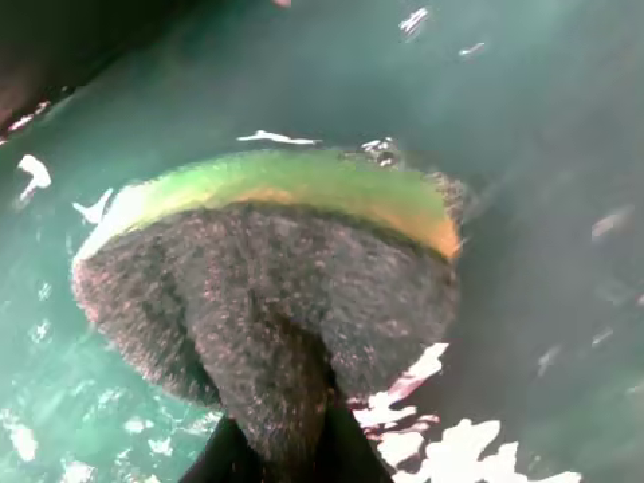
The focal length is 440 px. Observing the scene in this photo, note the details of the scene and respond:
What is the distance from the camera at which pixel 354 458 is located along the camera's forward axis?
0.200 feet

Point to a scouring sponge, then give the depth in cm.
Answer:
[266,270], 7.0 cm

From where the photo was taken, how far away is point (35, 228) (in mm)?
79

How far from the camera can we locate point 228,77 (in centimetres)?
7.2

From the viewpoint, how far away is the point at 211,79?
0.072 meters

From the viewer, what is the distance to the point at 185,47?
0.070 meters

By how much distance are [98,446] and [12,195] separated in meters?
0.060

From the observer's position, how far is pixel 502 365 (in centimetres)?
9.4

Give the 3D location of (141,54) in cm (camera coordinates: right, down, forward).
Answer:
(-3.0, -3.1, 7.0)

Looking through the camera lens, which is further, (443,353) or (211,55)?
(443,353)

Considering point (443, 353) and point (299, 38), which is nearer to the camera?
point (299, 38)

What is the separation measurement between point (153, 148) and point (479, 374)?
0.080 meters

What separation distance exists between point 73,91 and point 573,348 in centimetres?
10.8

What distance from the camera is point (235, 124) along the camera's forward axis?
0.245 ft

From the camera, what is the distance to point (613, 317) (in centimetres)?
9.1

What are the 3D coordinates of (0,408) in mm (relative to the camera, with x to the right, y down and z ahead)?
(-72, 38, 92)

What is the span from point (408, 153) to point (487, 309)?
0.036 meters

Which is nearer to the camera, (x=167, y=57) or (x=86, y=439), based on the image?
(x=167, y=57)
